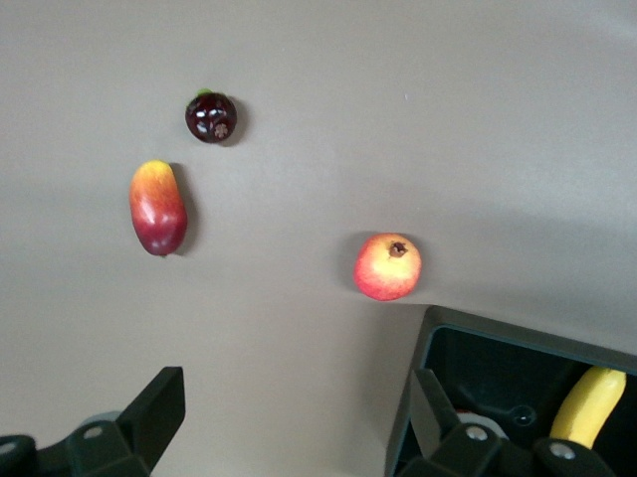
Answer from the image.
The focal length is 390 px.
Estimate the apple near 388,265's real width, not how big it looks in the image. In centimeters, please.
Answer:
Approx. 7.1 cm.
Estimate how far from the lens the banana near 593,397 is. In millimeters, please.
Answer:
Approx. 433 mm.
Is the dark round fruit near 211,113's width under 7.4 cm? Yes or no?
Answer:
Yes.
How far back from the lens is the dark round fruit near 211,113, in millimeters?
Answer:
Approx. 449 mm.
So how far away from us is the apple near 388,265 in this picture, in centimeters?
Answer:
Approx. 41.5 cm.
